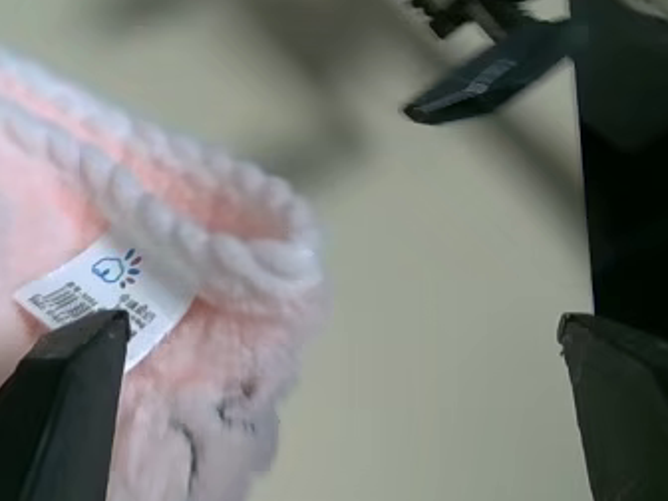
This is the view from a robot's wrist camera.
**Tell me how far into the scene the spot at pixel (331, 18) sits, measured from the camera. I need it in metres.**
Approx. 0.367 m

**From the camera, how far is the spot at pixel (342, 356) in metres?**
Approx. 0.257 m

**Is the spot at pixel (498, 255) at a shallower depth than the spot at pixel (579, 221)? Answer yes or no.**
Yes

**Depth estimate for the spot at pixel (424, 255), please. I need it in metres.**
Approx. 0.314 m

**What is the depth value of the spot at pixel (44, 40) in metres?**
Approx. 0.244 m

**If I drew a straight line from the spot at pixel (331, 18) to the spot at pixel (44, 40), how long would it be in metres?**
Approx. 0.158 m

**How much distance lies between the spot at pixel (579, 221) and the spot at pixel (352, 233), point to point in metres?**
Approx. 0.167 m

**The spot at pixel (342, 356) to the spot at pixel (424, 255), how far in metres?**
Approx. 0.074 m

